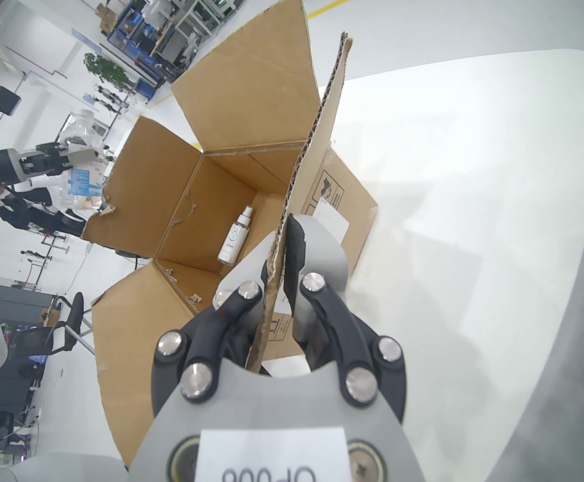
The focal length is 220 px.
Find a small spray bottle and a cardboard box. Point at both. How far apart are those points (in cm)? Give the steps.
Small spray bottle: pixel (240, 228), depth ≈ 45.4 cm
Cardboard box: pixel (250, 102), depth ≈ 25.1 cm
Difference across the image ≈ 15.1 cm
Depth difference = 45.4 - 25.1 = 20.3 cm
Distance = sqrt(difference across the image^2 + depth difference^2) = sqrt(15.1^2 + 20.3^2) = 25.3 cm
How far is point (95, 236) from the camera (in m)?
0.328
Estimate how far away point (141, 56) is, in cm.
412.8
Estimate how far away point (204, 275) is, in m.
0.428
